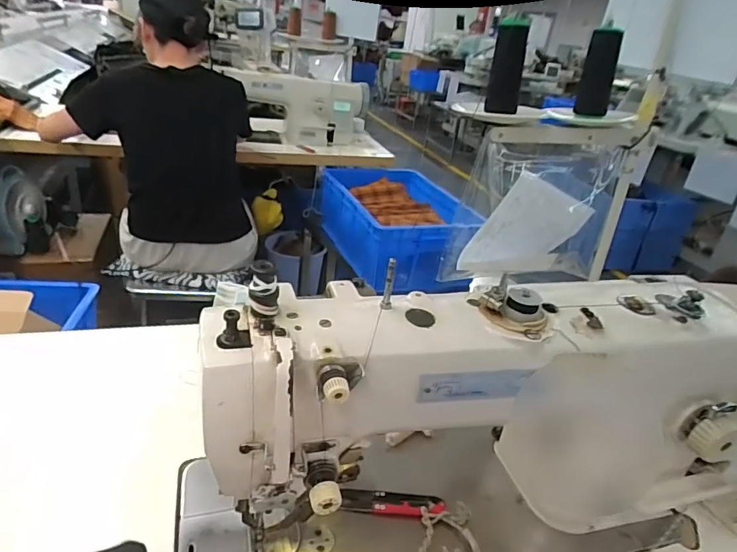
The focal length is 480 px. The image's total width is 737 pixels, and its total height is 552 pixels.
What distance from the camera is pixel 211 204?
1.30 metres

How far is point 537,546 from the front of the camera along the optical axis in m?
0.49

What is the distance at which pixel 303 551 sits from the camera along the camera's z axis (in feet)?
1.36

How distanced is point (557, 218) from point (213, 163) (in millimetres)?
885

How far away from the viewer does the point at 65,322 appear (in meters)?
0.96

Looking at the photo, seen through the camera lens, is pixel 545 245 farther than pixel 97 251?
No

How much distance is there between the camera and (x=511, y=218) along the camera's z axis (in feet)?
2.46

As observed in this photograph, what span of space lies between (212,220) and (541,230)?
892mm

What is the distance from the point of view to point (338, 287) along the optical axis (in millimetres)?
386

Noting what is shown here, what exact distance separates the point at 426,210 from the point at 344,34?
935 millimetres

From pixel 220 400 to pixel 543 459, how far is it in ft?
1.22

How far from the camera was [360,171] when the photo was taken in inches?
74.64

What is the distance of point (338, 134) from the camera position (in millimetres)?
1797

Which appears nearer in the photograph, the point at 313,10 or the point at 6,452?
the point at 6,452

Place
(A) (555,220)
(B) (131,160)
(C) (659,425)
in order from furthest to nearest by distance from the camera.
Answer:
(B) (131,160)
(A) (555,220)
(C) (659,425)

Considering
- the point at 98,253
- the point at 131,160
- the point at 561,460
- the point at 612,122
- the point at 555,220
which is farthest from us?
the point at 98,253

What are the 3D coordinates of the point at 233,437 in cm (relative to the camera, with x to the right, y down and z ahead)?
(-8.5, 10.3, 30.6)

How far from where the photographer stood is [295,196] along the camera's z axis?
2110 millimetres

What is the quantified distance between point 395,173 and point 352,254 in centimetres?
54.5

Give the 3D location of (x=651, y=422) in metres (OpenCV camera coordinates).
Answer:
(0.265, 0.138, 0.454)

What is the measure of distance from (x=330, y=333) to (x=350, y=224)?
3.830ft

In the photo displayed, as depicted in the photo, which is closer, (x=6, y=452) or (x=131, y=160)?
(x=6, y=452)

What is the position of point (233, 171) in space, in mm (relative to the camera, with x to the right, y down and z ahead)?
(-366, -283, 1311)
